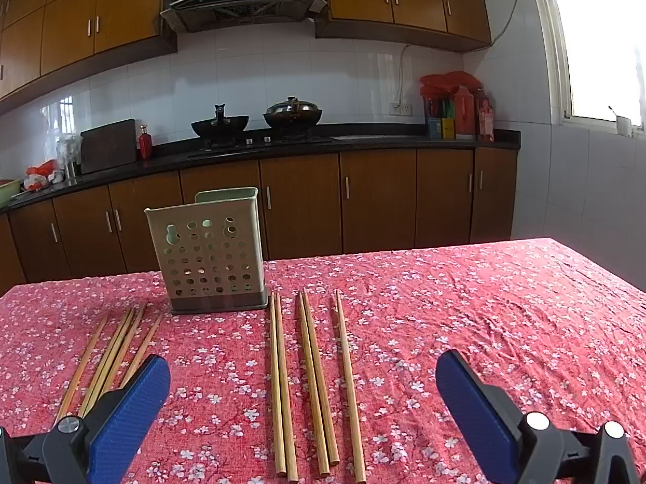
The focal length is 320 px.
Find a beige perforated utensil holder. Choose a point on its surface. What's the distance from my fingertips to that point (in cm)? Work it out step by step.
Where the fingertips would meet: pixel (306, 352), depth ≈ 12.9 cm
Beige perforated utensil holder: pixel (207, 243), depth ≈ 35.9 cm
Ahead = object depth − fingertip depth = 35.9 − 12.9 = 23.0 cm
Right of the fingertips ≈ -11.2 cm
Down from the fingertips ≈ -6.0 cm
Total distance = √(ahead² + right² + down²) = √(23.0² + (-11.2)² + (-6.0)²) = 26.3 cm
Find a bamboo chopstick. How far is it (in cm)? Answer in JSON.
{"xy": [360, 472], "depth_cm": 18.1}
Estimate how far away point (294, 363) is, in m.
0.30
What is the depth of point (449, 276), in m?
0.45
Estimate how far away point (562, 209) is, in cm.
129.8
